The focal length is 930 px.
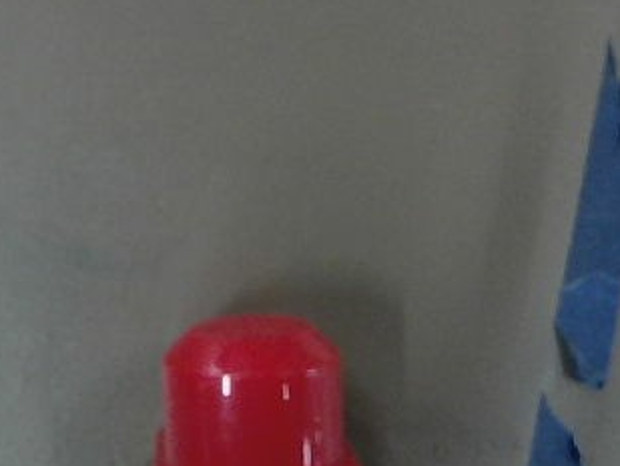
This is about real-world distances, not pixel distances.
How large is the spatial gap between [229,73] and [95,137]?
0.079 ft

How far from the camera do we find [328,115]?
15.2cm

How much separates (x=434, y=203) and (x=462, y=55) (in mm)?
24

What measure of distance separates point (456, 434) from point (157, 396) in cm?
5.1

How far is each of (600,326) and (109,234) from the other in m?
0.083

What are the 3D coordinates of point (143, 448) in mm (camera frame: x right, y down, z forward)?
(-28, 36, 156)

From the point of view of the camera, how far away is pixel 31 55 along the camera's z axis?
0.145 meters

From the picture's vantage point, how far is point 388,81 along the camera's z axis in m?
0.152

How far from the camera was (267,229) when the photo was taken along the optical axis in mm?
153

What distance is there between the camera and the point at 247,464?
130 millimetres

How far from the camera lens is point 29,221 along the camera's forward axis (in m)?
0.148

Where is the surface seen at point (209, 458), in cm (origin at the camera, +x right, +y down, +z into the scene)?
(-1.4, 3.2, 13.0)

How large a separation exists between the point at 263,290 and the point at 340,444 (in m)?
0.029

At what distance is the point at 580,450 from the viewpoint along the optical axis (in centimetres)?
16.5

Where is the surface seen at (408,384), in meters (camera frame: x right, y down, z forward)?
(0.016, 0.025, 0.160)

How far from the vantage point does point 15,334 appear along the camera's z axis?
5.92 inches

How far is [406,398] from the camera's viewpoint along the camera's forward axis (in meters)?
0.160

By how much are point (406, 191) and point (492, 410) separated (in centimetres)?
4.0
